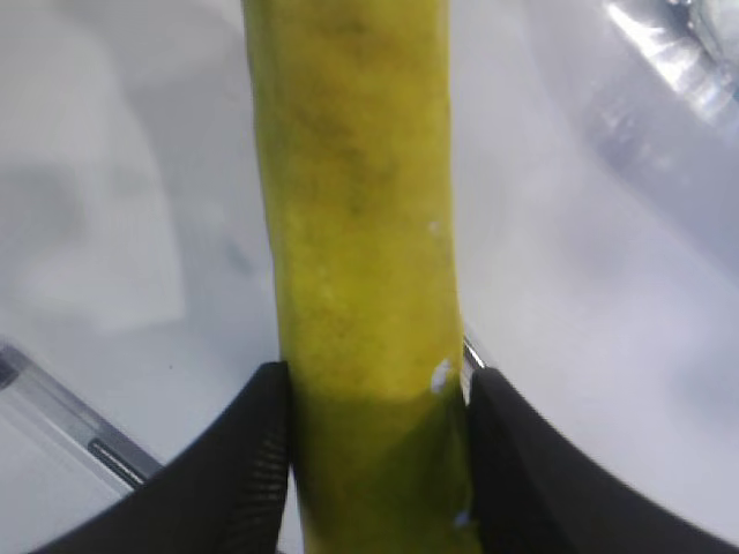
Straight-line distance, pixel x=380, y=420 to the fruit at x=359, y=231: 33 mm.
Seen from the camera, the fruit at x=359, y=231 lies at a depth of 97 mm.
Pixel x=241, y=240 lies at roughly 170 mm from the camera.
Between pixel x=314, y=359 and pixel x=94, y=309, the nearer to the camera turns out to be pixel x=314, y=359.
The camera is separated from pixel x=380, y=420 by 99 mm.
The distance from the camera to pixel x=598, y=529 is 65 mm.
In camera coordinates, pixel x=670, y=414 has a depth of 184 mm.
Pixel x=479, y=151 lies at roughly 178 mm from the camera.
